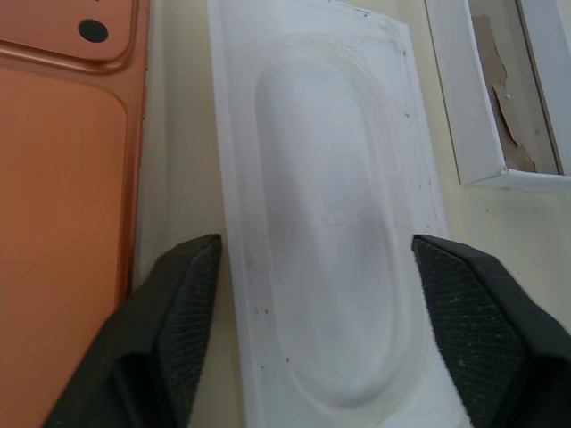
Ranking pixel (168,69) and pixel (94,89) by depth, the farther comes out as pixel (168,69).
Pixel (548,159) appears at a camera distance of 20.5 cm.
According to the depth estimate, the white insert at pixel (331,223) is 12.1 cm from the camera.
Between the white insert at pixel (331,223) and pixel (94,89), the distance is 8.0 cm.
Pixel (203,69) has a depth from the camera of 11.4 cm.
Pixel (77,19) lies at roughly 8.9 cm from the camera.
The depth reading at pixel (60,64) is 8.6 cm.
